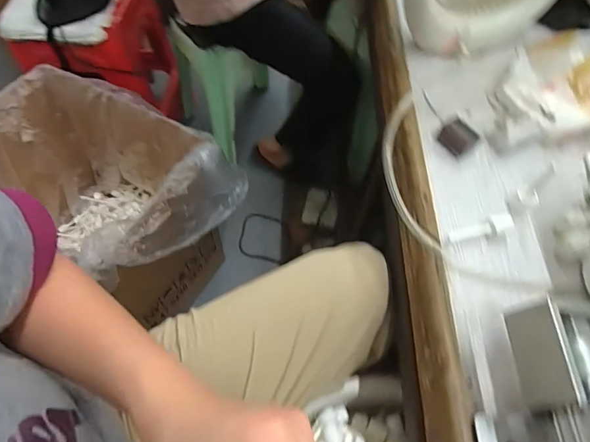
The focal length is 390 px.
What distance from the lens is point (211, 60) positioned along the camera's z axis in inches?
38.68

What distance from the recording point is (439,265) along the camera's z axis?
35.1cm

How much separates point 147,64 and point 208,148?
749mm

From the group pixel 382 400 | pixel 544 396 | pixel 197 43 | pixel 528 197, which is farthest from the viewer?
pixel 197 43

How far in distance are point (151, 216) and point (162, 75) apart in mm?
930

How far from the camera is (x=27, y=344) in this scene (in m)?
0.265

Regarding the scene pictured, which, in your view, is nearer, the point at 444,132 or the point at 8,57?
the point at 444,132

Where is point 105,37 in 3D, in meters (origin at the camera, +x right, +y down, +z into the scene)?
(-0.452, -0.438, 0.926)

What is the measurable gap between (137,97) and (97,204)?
368 mm

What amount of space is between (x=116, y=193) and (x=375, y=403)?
86.8 centimetres

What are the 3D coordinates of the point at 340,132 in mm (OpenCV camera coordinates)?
(120, -235, 1043)

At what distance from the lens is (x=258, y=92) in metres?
1.439

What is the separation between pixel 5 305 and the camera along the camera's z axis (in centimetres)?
22.8

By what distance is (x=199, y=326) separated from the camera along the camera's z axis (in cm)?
41.0

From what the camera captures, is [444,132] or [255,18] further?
[255,18]

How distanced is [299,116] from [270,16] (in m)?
0.272

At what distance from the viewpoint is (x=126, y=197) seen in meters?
1.068

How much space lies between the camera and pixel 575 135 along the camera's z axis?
43.2cm

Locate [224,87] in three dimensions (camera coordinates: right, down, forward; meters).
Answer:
(-0.186, -0.356, 1.038)

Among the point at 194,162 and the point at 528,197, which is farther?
the point at 194,162

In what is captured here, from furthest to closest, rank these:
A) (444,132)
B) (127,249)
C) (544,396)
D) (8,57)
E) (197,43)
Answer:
(8,57) > (197,43) > (127,249) > (444,132) > (544,396)

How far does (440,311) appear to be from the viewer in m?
0.334

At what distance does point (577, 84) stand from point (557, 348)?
0.337 metres
